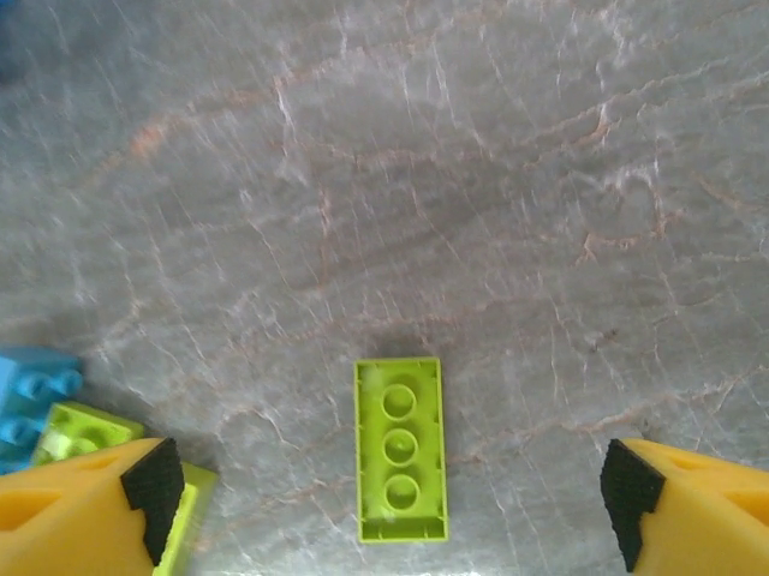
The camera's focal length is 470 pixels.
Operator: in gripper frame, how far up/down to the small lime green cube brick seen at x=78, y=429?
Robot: 2.0 in down
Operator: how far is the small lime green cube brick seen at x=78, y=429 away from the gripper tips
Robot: 5.5 in
